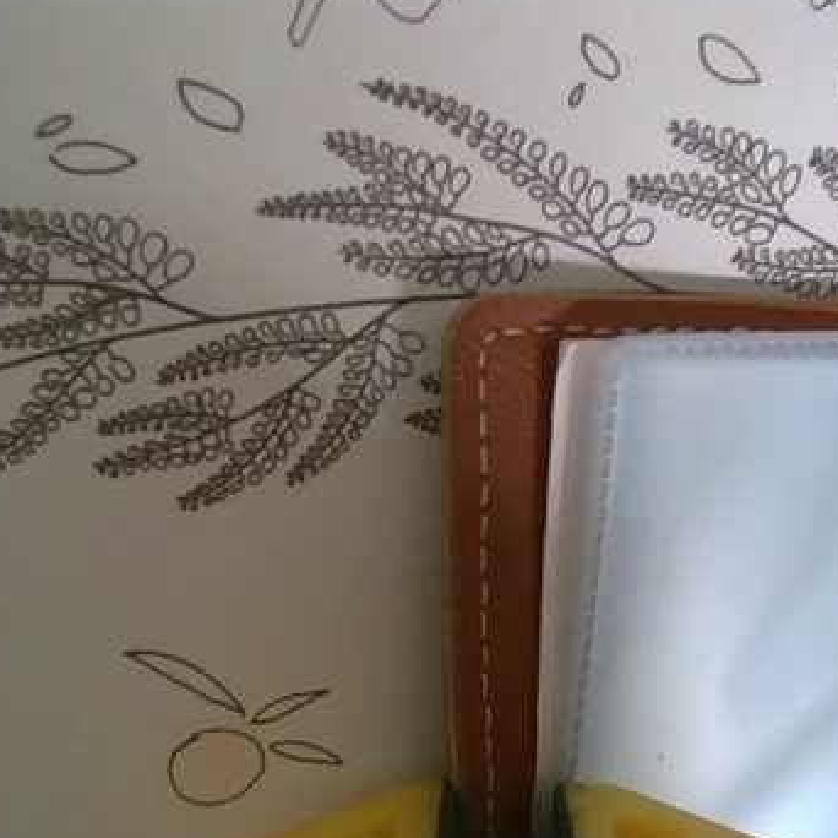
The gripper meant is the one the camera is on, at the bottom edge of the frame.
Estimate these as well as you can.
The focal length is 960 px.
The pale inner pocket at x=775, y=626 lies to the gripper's right.
